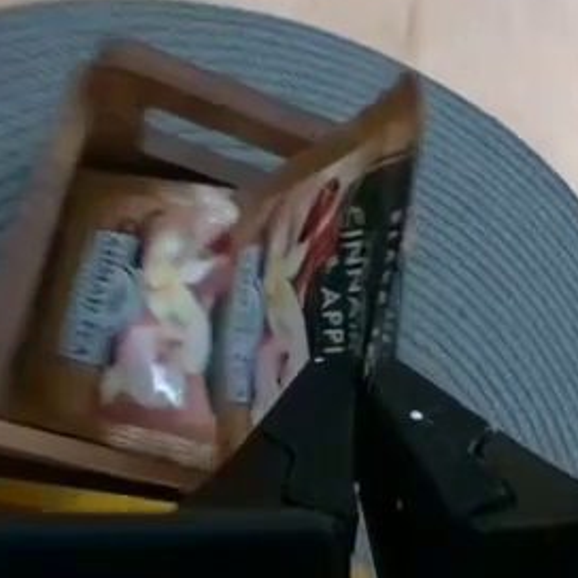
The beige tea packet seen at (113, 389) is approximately 0.04 m in width.
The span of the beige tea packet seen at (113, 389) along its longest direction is 0.06 m.
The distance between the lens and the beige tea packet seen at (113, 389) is 0.15 m.
